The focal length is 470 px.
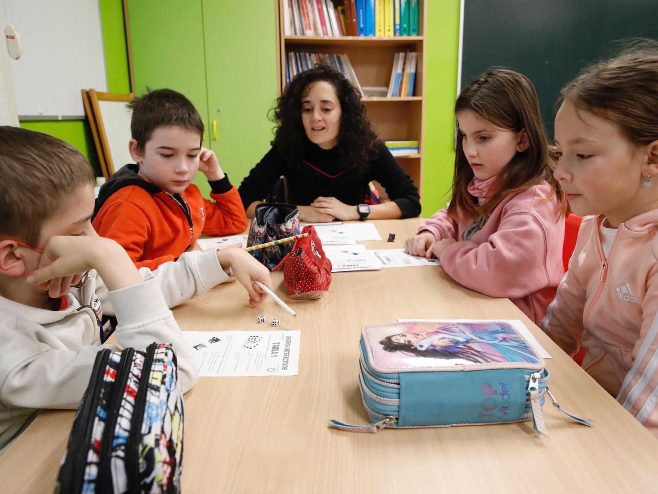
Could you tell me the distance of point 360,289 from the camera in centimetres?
126

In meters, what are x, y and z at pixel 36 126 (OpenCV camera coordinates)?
(-1.36, -0.56, 2.23)

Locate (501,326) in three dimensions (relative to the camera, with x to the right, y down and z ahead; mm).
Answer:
(316, 145, 862)

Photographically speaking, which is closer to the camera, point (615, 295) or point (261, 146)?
point (615, 295)

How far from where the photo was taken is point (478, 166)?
1452 millimetres

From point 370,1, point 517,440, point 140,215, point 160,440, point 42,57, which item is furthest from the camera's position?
point 370,1

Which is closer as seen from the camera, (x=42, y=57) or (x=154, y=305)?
(x=154, y=305)

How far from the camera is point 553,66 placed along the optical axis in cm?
381

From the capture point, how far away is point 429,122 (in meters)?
3.90

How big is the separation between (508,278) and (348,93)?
1336 millimetres

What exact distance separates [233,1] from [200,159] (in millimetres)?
2012

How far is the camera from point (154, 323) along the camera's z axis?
818 millimetres

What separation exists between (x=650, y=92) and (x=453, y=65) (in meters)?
3.10

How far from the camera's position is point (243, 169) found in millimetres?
3570

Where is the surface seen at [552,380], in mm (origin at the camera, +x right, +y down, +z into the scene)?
(397, 237, 833)

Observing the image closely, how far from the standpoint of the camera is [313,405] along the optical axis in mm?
771

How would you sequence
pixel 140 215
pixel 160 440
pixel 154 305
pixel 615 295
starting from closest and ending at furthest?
pixel 160 440
pixel 154 305
pixel 615 295
pixel 140 215

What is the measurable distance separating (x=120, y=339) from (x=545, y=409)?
711 mm

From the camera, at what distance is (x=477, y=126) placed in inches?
54.8

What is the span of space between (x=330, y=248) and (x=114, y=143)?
6.15ft

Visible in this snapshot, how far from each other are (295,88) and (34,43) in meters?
1.21

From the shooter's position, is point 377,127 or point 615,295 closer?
point 615,295

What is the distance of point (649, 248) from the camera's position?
93 cm
